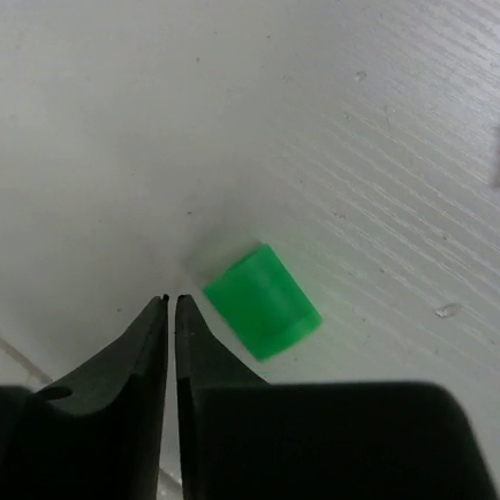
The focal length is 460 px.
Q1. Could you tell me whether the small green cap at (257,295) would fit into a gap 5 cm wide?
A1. yes

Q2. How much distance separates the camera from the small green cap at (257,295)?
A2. Depth: 14.3 cm.

